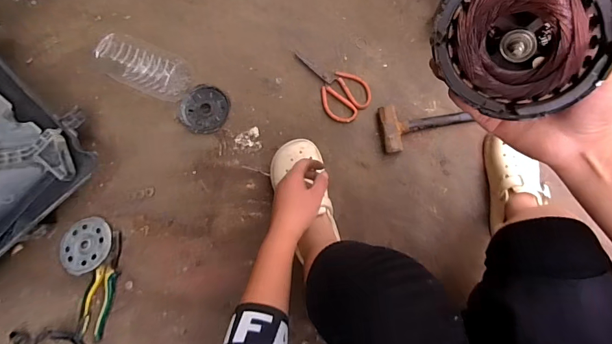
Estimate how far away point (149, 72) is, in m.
0.74
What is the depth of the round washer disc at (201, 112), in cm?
82.0
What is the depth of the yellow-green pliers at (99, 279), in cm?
73.6
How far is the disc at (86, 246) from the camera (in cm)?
74.6
